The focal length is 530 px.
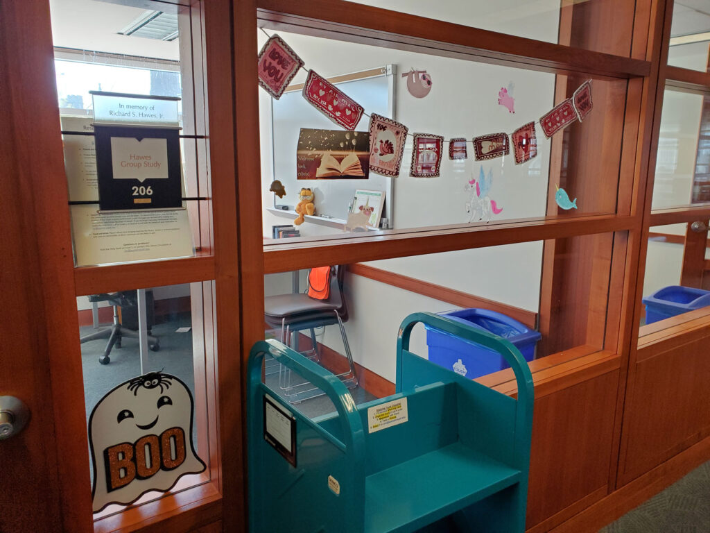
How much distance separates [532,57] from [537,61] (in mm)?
65

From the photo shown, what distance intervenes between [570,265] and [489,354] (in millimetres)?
579

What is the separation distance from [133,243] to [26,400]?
34cm

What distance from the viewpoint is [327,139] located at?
1.34 meters

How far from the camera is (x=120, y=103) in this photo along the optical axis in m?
1.00

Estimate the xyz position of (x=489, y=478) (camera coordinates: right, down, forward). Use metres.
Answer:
(0.31, 0.50, 1.25)

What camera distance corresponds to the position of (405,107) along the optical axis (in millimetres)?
1731

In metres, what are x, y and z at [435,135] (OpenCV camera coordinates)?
(0.24, -0.40, 1.62)

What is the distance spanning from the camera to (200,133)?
1.10 m

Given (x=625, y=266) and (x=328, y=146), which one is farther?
(x=625, y=266)

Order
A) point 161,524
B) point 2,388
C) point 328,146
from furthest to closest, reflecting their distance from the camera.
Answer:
point 328,146 > point 161,524 > point 2,388

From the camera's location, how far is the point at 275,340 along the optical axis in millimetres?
1167

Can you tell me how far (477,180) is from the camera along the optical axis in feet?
6.50

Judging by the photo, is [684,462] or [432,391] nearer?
[432,391]

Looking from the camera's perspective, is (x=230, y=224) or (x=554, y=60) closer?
(x=230, y=224)

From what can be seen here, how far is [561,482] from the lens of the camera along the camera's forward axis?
77.6 inches

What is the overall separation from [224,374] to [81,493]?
0.34 m

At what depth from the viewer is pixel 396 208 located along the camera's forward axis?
6.12 feet

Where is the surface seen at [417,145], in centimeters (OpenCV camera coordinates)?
(18, -35, 155)

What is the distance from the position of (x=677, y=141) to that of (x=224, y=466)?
2529 millimetres

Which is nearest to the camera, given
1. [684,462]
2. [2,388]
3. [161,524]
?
[2,388]

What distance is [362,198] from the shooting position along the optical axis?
159 centimetres

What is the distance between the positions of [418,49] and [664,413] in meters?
1.93
